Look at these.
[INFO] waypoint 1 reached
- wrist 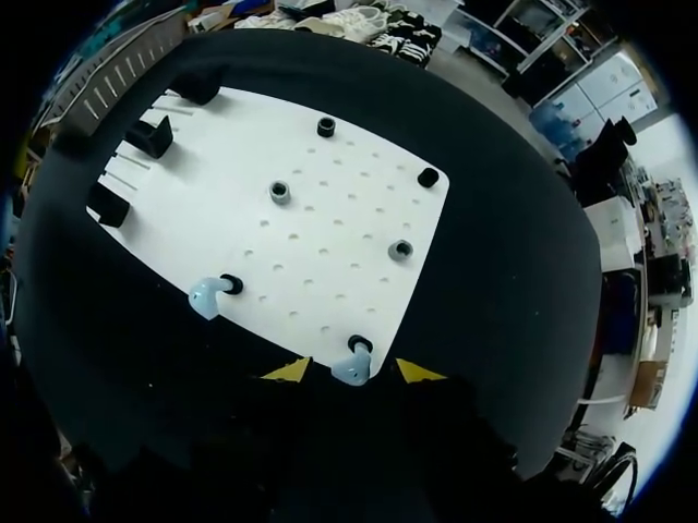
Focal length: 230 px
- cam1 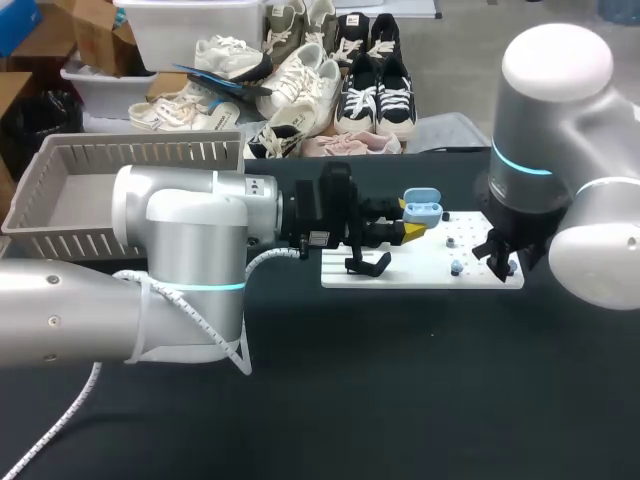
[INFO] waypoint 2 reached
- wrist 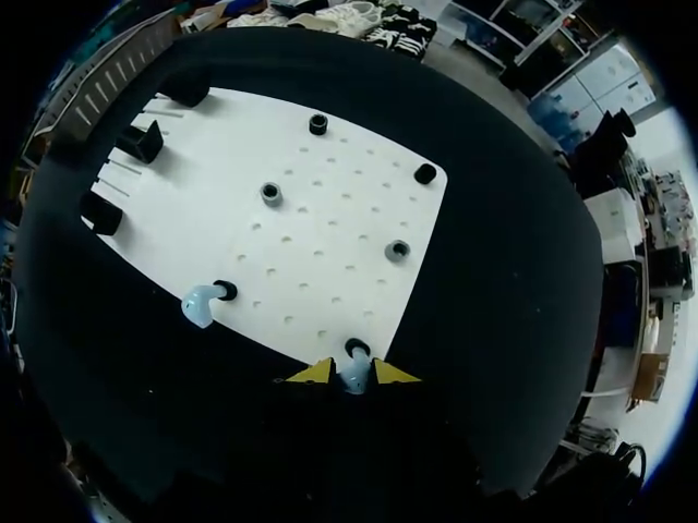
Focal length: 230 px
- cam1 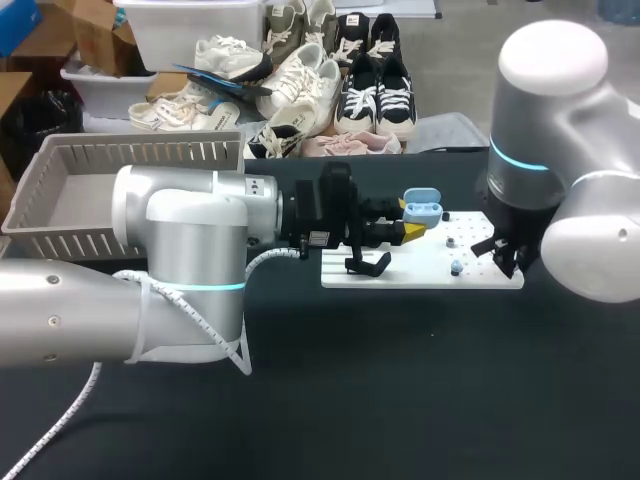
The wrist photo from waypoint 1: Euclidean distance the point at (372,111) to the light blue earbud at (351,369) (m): 0.195
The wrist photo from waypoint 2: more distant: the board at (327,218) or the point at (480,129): point at (480,129)
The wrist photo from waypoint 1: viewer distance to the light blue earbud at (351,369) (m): 0.097
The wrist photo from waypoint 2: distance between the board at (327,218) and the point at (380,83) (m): 0.157
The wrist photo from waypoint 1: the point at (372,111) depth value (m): 0.163
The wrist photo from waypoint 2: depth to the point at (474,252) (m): 0.159
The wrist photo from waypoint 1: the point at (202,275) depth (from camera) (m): 0.118
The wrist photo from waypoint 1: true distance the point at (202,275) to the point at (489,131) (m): 0.307
